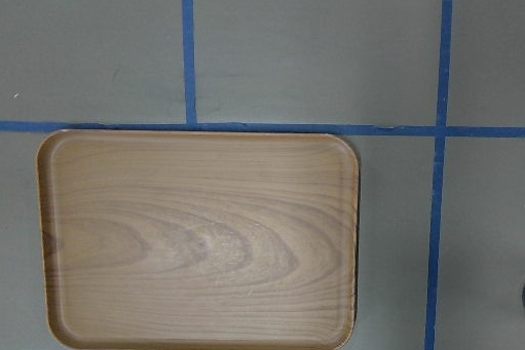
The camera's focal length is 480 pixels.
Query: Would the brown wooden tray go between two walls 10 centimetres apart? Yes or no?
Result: No.
